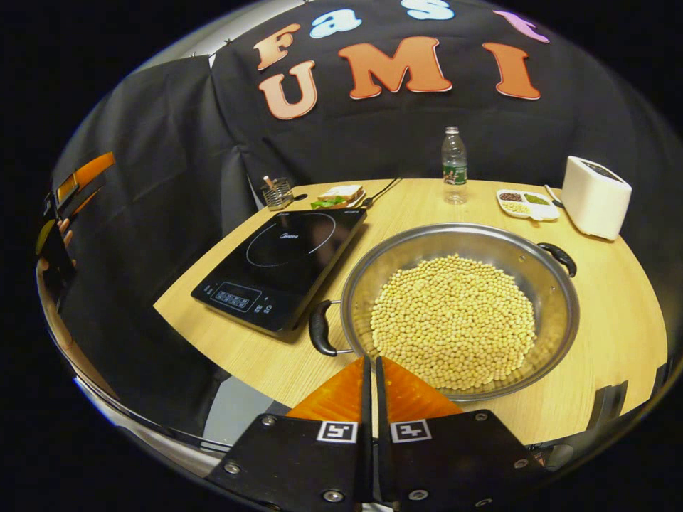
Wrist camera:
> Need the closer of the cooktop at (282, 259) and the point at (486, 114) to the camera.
The cooktop at (282, 259) sits closer.
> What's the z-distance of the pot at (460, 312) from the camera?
25.9 centimeters.
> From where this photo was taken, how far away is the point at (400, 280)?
The point at (400, 280) sits about 32.6 centimeters away.
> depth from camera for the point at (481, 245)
I'd say 29.2 centimeters.
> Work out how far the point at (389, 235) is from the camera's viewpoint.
Roughly 47.6 centimeters from the viewpoint.
